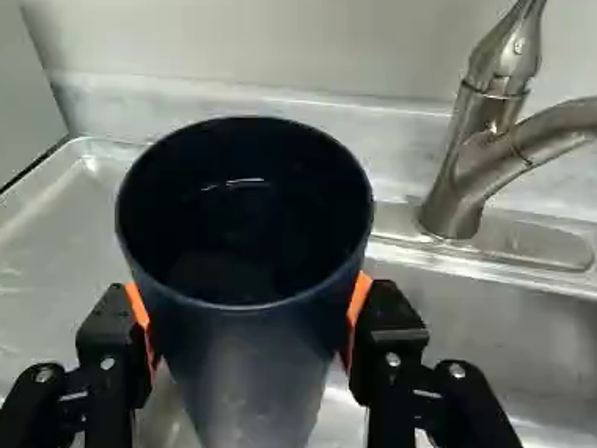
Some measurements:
**How far back from the lens is the shallow metal tray seen at (5, 268)? No need to be exact.**
approximately 14 inches

**How far back from the lens is the curved faucet seen at (516, 142)? No need to be exact.**
approximately 10 inches

**How far back from the lens is point (164, 194)? No need to be exact.**
approximately 5 inches

